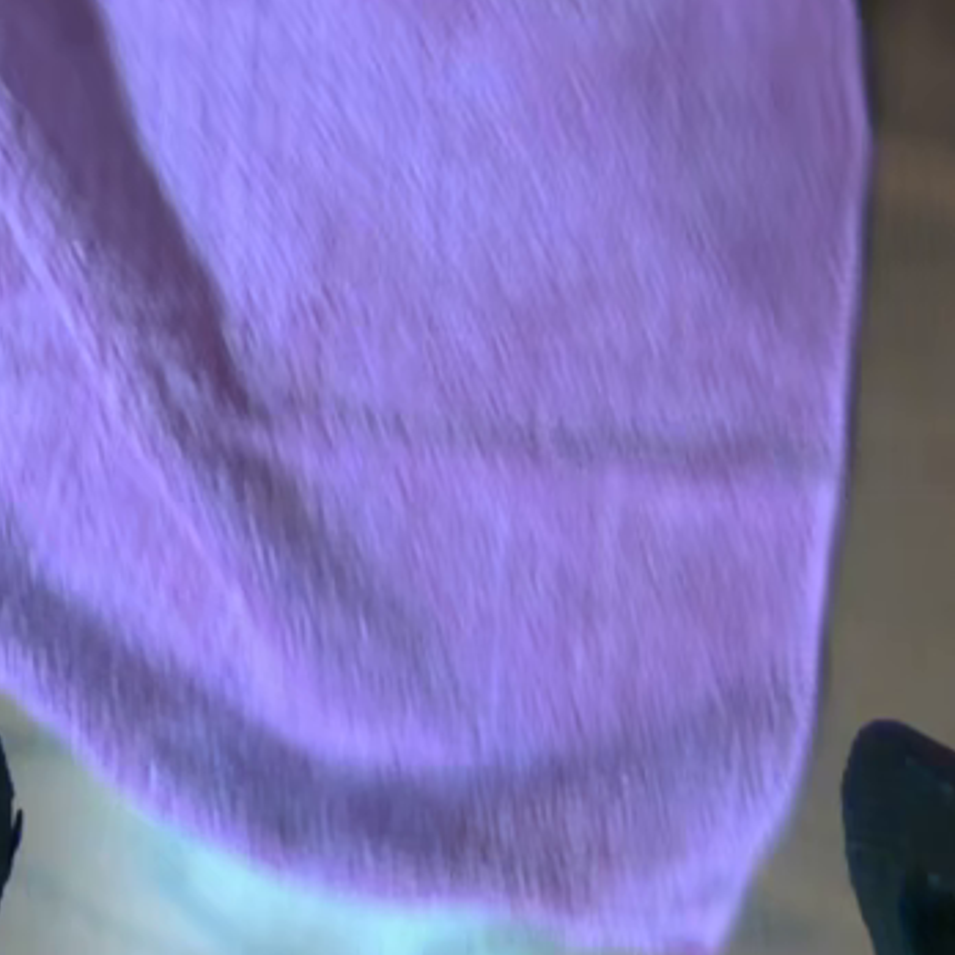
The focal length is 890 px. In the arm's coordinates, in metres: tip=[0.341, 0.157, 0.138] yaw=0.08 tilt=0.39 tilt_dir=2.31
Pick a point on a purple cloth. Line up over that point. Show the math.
Purple cloth: pixel (341, 481)
Spot straight below the gripper: (552, 529)
Error right in the image: about -0.060 m
Error up in the image: about 0.011 m
Image right, in the arm's axes = (cos(yaw), sin(yaw)) = (cos(0.08), sin(0.08)) = (0.997, 0.080)
Image up, in the arm's axes = (-sin(yaw), cos(yaw)) = (-0.080, 0.997)
Move = error right * image right + error up * image up = -0.060 * (0.997, 0.080) + 0.011 * (-0.080, 0.997) = (-0.061, 0.006) m
Target = tip + move = (0.341, 0.157) + (-0.061, 0.006) = (0.280, 0.163) m
Distance to move = sqrt((-0.061)^2 + 0.006^2) = 0.061 m
Lined up to begin with (within 0.02 m)? 0.061 >= 0.02, so no
